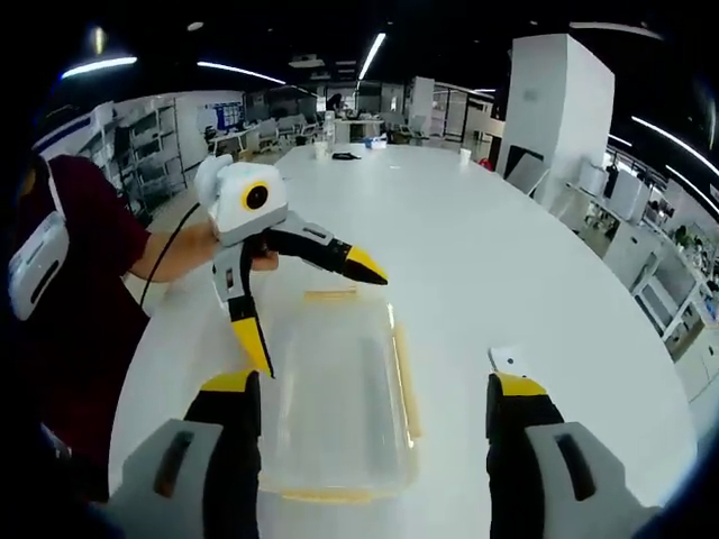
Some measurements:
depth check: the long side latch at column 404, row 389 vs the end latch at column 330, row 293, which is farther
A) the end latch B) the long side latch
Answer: A
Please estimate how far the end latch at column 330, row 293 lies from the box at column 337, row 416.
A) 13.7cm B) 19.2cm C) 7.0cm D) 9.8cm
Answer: B
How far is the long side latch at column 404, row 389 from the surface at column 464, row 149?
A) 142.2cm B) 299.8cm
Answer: A
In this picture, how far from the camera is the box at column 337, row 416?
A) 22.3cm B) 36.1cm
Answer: A
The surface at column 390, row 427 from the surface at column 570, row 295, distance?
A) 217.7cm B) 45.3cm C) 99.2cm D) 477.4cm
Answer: B
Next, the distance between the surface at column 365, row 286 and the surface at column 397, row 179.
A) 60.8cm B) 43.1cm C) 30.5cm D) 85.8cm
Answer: A
